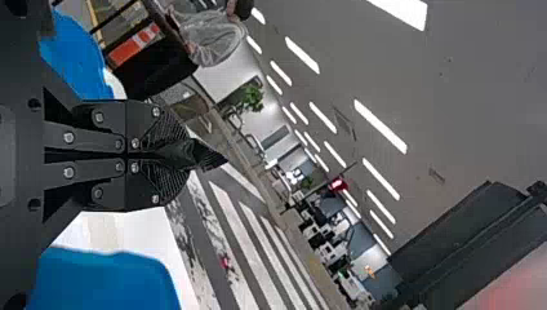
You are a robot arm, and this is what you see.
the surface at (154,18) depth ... 177 centimetres
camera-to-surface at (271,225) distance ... 591 centimetres
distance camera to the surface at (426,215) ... 528 centimetres
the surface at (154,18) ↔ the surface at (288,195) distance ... 588 centimetres
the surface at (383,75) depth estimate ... 358 centimetres
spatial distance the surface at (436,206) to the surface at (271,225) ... 312 centimetres
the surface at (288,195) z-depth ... 722 centimetres
